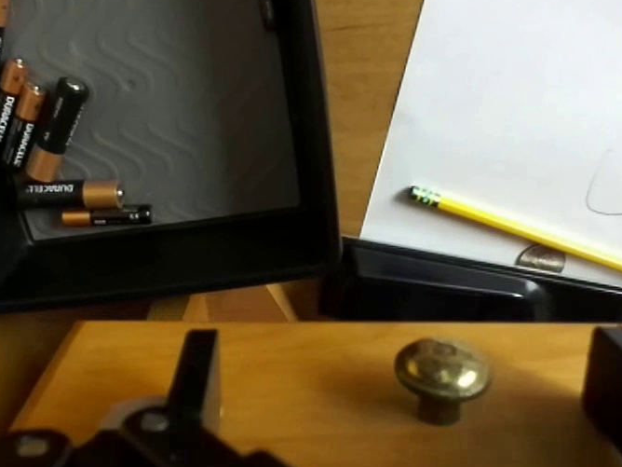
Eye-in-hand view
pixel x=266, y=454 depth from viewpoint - 9.8 cm.
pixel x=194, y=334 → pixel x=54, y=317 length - 23.8 cm.
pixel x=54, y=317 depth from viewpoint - 36.0 cm.
